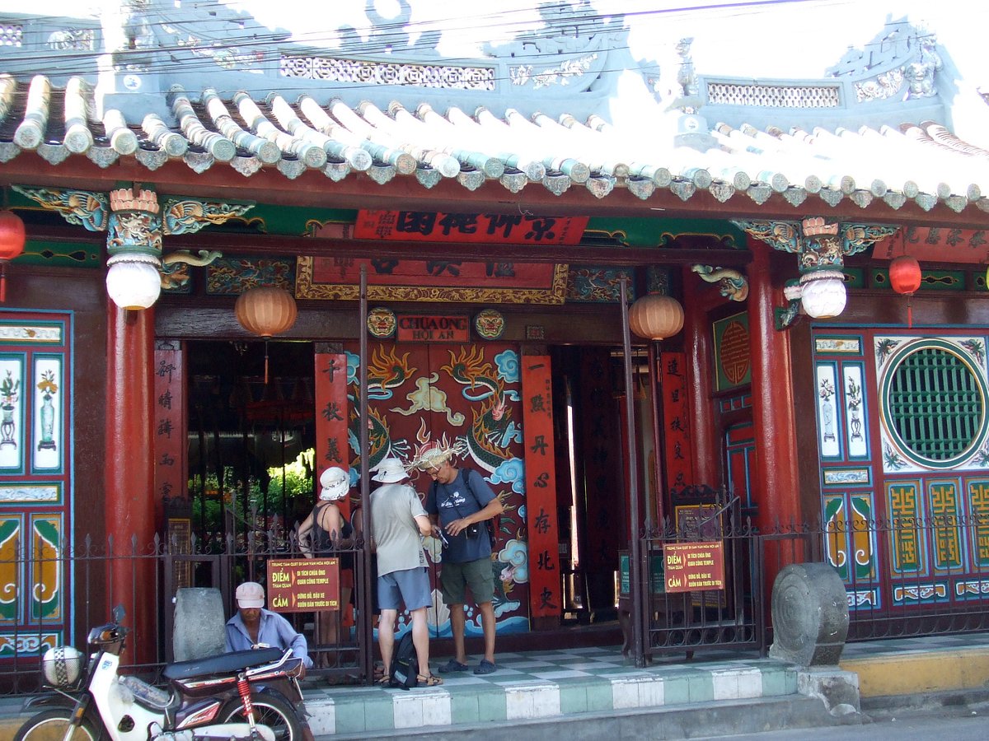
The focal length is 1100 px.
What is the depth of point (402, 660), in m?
6.65
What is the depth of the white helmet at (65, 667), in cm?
546.1
